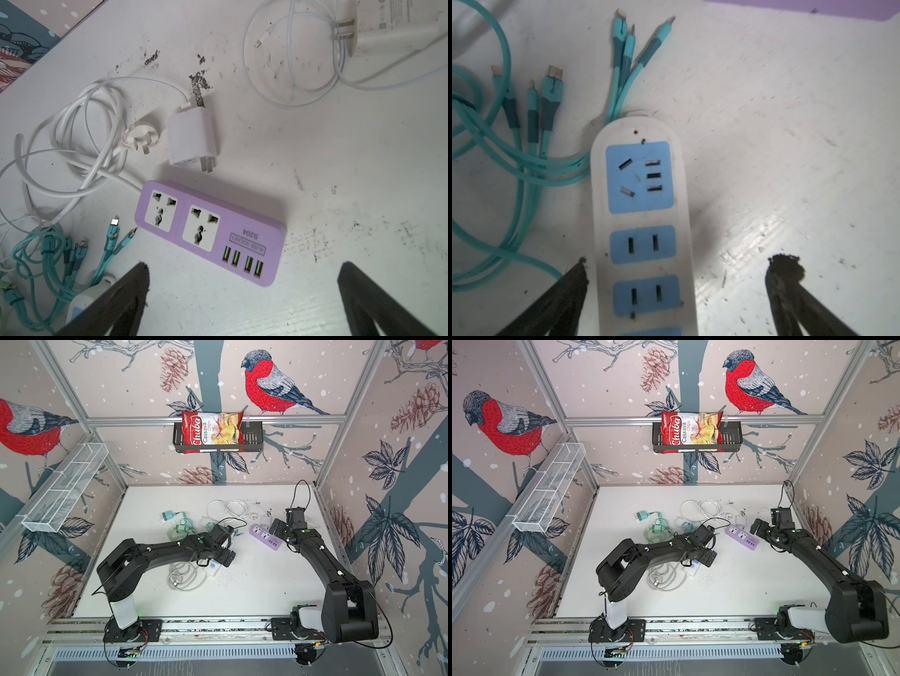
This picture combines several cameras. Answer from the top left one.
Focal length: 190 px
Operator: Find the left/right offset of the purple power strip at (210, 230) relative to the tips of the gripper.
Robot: Left 3.2 cm
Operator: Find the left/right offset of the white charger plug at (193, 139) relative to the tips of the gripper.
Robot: Left 5.2 cm
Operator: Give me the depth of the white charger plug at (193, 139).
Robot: Approx. 20.3 cm
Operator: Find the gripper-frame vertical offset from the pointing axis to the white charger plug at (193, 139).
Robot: Up 1.5 cm
